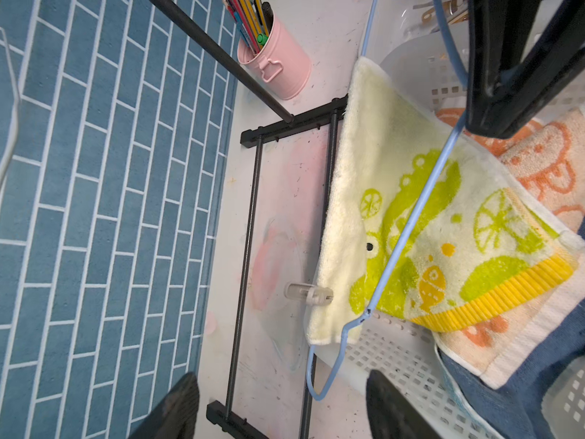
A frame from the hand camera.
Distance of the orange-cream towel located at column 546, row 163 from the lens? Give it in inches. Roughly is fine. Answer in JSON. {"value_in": 9}
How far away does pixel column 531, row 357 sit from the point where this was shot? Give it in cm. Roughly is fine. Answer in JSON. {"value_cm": 21}
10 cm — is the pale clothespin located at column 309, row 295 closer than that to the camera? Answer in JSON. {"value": false}
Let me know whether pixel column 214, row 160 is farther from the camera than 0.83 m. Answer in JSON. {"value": false}
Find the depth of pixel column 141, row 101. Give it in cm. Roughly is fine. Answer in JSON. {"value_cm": 51}
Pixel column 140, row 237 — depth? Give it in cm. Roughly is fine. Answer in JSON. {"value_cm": 50}
